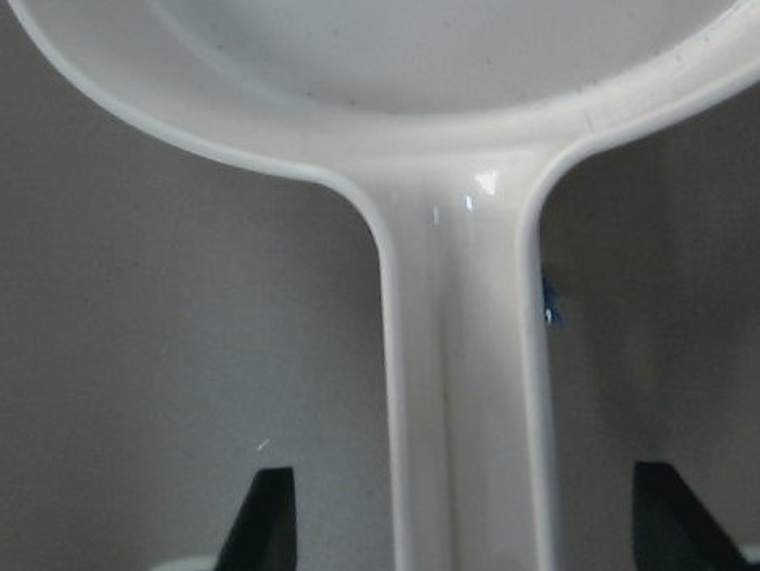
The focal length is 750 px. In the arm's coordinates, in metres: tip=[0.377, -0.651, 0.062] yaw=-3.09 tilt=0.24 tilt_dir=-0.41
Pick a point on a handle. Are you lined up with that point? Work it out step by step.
Handle: at (457, 234)
Where the gripper would land: (462, 503)
Gap right in the picture ≈ 0.001 m
Gap up in the picture ≈ 0.057 m
Picture right, in the arm's axes = (cos(yaw), sin(yaw)) = (cos(-3.09), sin(-3.09)) = (-0.999, -0.052)
Picture up, in the arm's axes = (-sin(yaw), cos(yaw)) = (0.052, -0.999)
Move = gap right × picture right + gap up × picture up = 0.001 × (-0.999, -0.052) + 0.057 × (0.052, -0.999) = (0.002, -0.057) m
Goal = tip + move = (0.377, -0.651) + (0.002, -0.057) = (0.379, -0.708) m
Length of the move = √(0.002² + (-0.057)²) = 0.057 m
Lined up (within 0.02 m)? 0.057 ≥ 0.02, so no
